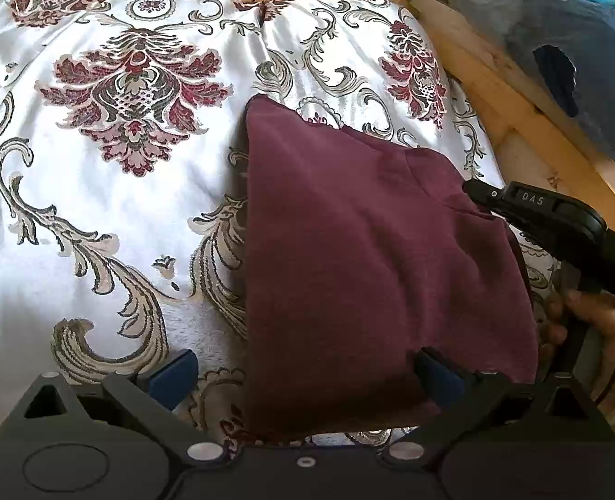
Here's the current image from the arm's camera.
<question>If I'm looking through this camera, how far away is the surface at (250, 491)?</question>
<answer>47 mm</answer>
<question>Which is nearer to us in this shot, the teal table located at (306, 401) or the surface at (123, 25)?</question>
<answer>Teal table not found</answer>
<question>How far is the surface at (223, 145) away from the patterned bed cover located at (87, 211)?</question>
<answer>126 mm</answer>
